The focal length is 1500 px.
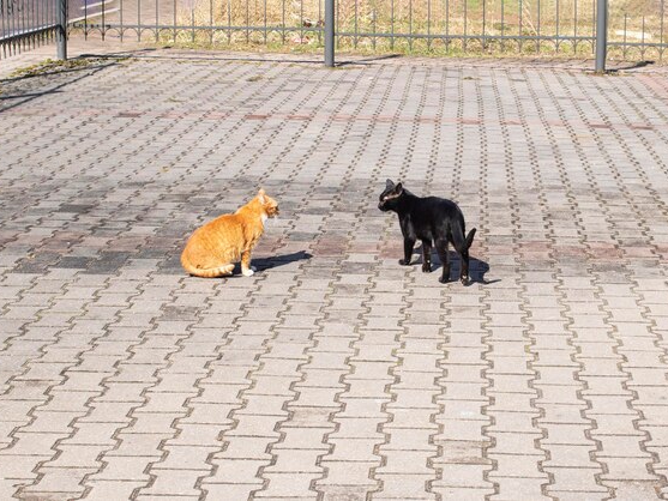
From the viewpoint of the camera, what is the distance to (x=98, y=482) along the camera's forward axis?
6.98m

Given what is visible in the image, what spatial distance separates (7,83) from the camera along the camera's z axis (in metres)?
20.9

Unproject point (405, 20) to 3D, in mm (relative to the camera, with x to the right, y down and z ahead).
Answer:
(1301, -4152, 27216)

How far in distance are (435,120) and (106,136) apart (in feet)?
13.2

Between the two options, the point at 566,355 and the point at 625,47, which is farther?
the point at 625,47

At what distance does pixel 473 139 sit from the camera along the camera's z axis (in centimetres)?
1702

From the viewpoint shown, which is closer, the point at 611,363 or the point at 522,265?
the point at 611,363

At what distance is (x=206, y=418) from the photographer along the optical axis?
7.91 m

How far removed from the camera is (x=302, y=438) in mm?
7612

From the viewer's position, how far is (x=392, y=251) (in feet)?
38.9

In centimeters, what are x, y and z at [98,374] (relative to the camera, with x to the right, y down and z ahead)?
(-136, 72, 870)

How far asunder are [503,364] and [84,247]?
4212 mm

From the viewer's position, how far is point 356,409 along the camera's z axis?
318 inches

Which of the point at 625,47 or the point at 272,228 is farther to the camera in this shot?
the point at 625,47

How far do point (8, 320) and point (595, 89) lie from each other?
12.6m

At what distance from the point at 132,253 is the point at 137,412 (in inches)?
150

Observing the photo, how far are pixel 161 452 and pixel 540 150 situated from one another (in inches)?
384

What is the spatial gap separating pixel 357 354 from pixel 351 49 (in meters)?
16.1

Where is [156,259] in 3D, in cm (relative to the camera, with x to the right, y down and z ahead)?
(-136, 7, 1149)

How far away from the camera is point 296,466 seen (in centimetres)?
720

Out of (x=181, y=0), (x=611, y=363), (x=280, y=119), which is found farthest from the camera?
(x=181, y=0)

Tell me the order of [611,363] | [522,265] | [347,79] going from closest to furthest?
1. [611,363]
2. [522,265]
3. [347,79]

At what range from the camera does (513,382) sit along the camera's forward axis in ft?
28.2
